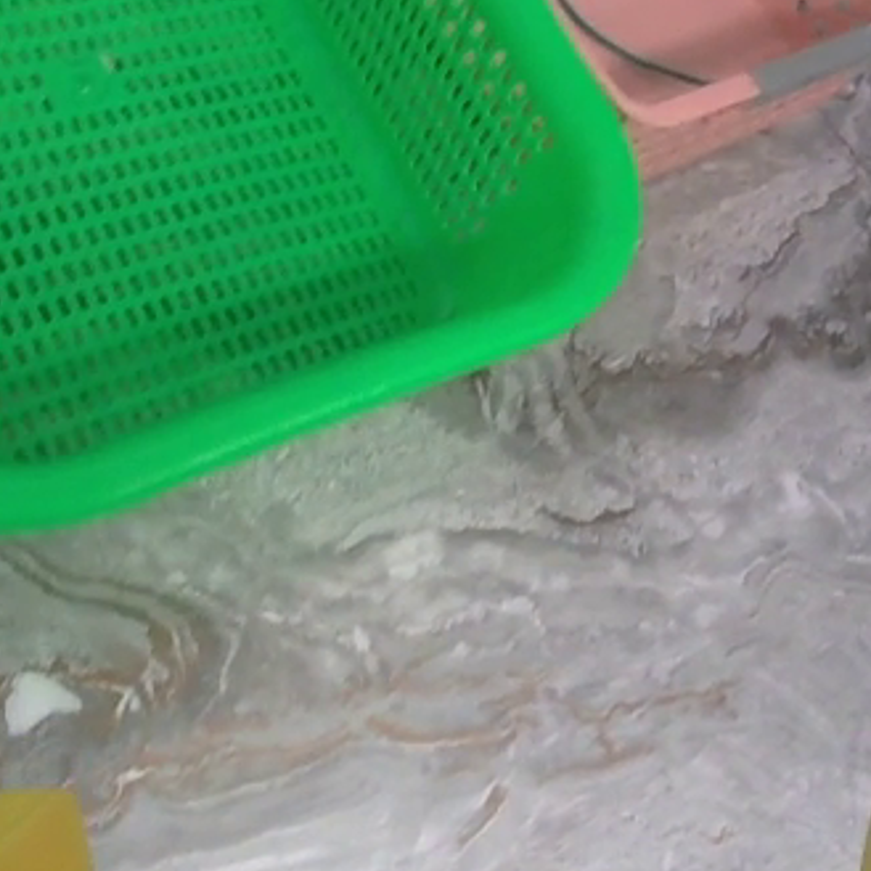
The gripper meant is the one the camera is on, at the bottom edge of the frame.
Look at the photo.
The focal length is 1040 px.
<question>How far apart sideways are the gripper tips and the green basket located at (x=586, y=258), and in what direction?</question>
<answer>right: 3.5 cm</answer>
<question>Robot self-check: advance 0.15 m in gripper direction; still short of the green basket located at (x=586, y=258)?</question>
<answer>yes</answer>
